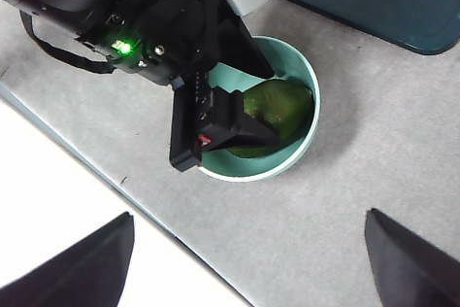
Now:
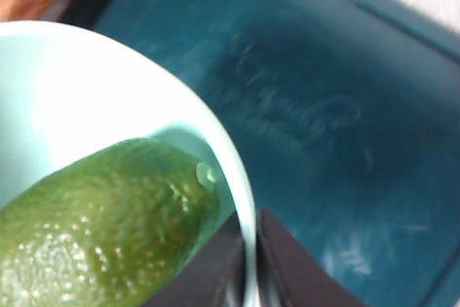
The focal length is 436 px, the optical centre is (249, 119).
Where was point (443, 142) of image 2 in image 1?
out of view
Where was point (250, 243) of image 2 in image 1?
moved
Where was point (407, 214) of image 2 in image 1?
out of view
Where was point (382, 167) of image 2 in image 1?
out of view
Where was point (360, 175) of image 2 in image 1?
out of view
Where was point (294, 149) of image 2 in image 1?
out of view
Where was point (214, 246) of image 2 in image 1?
on the gripper
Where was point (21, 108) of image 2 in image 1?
out of view
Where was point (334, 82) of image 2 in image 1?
out of view
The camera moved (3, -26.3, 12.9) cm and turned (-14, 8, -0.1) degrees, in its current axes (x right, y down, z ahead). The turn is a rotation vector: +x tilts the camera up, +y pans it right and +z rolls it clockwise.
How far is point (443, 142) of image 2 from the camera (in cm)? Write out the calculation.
Same point in image 1: out of view, so can't triangulate
Estimated depth ≈ 22.3 cm
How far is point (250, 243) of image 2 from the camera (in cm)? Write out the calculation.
Same point in image 1: it moved, so can't triangulate
Estimated depth ≈ 10.3 cm
